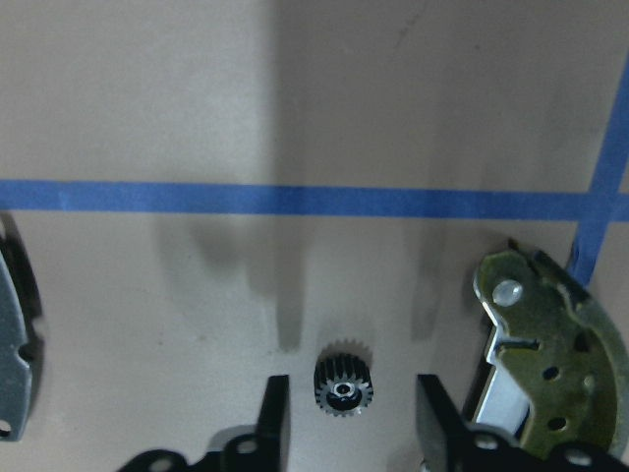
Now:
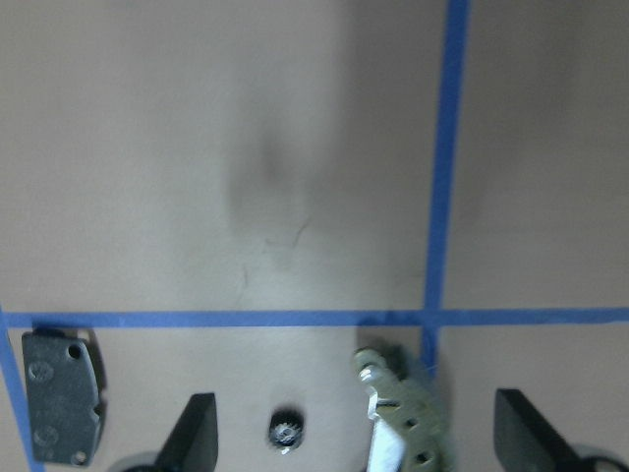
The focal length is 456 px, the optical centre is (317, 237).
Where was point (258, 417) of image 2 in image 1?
[294, 364]
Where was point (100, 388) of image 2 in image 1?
[30, 318]
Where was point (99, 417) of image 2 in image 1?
[30, 363]
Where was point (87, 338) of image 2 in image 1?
[2, 231]
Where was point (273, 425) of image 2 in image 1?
[323, 377]
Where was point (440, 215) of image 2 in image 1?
out of view
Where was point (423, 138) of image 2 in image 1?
out of view
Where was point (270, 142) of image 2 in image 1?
out of view
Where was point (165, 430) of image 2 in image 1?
[143, 384]
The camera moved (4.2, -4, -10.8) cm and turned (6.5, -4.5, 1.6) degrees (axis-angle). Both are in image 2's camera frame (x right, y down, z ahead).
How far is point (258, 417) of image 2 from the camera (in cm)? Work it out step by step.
Same point in image 1: (294, 364)
Lens distortion: small
Corrected for the turn = (294, 364) rotated by (-6.5, 4.5, -1.6) degrees = (334, 422)
Disparity in x = 334 - 258 = 76 px
Pixels from centre = 334 - 317 = 17 px
Depth = (focal length * move right - pixels from centre * move ahead) / disparity = (456 * 4.2 - 17 * (-10.8)) / 76 = (1915.2 - (-183.6)) / 76 = 2098.8 / 76 = 27.6 cm
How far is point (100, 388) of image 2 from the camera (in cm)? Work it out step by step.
Same point in image 1: (30, 318)
Lens distortion: small
Corrected for the turn = (30, 318) rotated by (-6.5, 4.5, -1.6) degrees = (74, 375)
Disparity in x = 74 - 100 = -26 px
Pixels from centre = 74 - 317 = -243 px
Depth = (focal length * move right - pixels from centre * move ahead) / disparity = (456 * 4.2 - (-243) * (-10.8)) / (-26) = (1915.2 - 2624.4) / (-26) = -709.2 / (-26) = 27.3 cm
